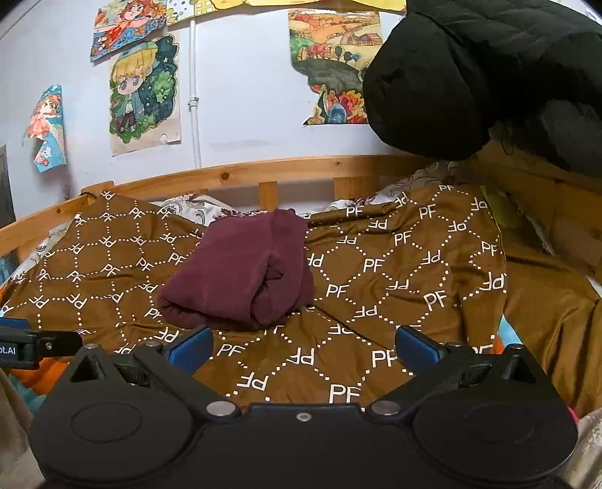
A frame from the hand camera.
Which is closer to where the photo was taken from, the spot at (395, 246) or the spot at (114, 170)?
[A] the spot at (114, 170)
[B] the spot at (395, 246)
[B]

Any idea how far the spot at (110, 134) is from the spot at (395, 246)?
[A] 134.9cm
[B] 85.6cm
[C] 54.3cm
[B]

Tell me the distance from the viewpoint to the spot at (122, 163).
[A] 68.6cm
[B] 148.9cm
[A]

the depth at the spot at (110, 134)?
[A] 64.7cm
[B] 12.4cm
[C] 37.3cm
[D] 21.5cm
[A]

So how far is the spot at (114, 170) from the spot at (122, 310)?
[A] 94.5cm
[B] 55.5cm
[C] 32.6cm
[B]

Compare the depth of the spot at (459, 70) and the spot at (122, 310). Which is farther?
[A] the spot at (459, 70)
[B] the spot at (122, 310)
[B]

